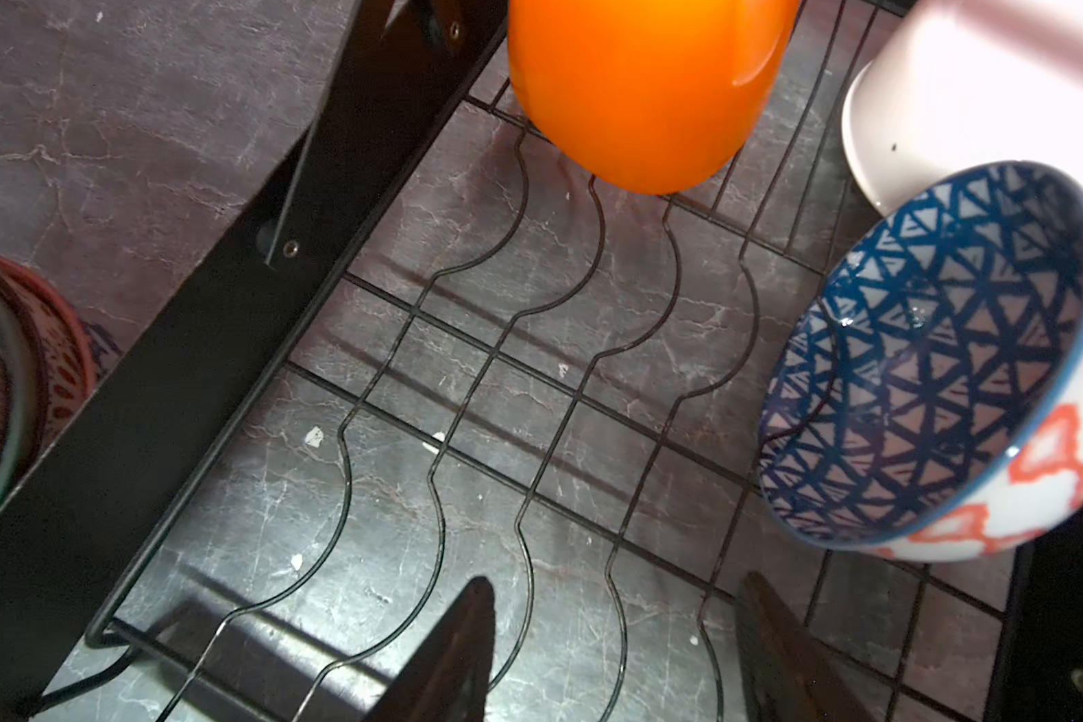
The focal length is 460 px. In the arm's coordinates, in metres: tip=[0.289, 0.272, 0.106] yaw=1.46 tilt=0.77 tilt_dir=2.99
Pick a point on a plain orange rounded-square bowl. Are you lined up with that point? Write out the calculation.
Plain orange rounded-square bowl: pixel (648, 28)
Spot straight below the gripper: (603, 558)
Offset right in the image ≈ 0.009 m
Offset up in the image ≈ 0.143 m
Image right, in the arm's axes = (cos(yaw), sin(yaw)) = (cos(1.46), sin(1.46)) = (0.111, 0.994)
Image up, in the arm's axes = (-sin(yaw), cos(yaw)) = (-0.994, 0.111)
Move = offset right × image right + offset up × image up = 0.009 × (0.111, 0.994) + 0.143 × (-0.994, 0.111) = (-0.141, 0.025) m
New position = tip + move = (0.289, 0.272) + (-0.141, 0.025) = (0.148, 0.297) m
Distance to move = √((-0.141)² + 0.025²) = 0.143 m
Lined up (within 0.02 m)? 0.143 ≥ 0.02, so no
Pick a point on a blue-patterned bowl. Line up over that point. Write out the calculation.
Blue-patterned bowl: pixel (963, 382)
Spot straight below the gripper: (603, 558)
Offset right in the image ≈ 0.127 m
Offset up in the image ≈ 0.058 m
Image right, in the arm's axes = (cos(yaw), sin(yaw)) = (cos(1.46), sin(1.46)) = (0.111, 0.994)
Image up, in the arm's axes = (-sin(yaw), cos(yaw)) = (-0.994, 0.111)
Move = offset right × image right + offset up × image up = 0.127 × (0.111, 0.994) + 0.058 × (-0.994, 0.111) = (-0.044, 0.133) m
New position = tip + move = (0.289, 0.272) + (-0.044, 0.133) = (0.245, 0.405) m
Distance to move = √((-0.044)² + 0.133²) = 0.140 m
Already lined up (within 0.02 m)? 0.140 ≥ 0.02, so no
